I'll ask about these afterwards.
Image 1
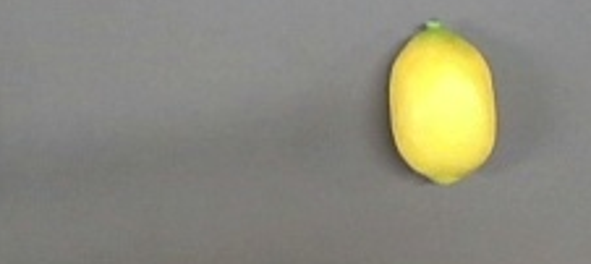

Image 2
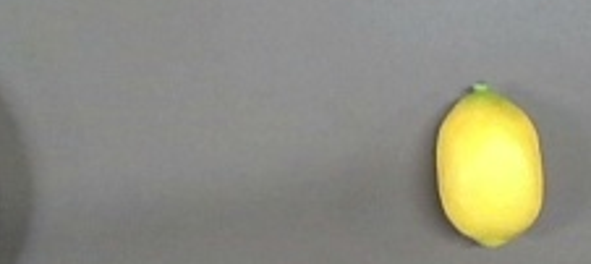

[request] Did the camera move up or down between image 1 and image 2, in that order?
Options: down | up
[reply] up
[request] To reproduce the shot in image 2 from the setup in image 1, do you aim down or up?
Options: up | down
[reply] up
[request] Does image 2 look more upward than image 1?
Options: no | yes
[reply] yes
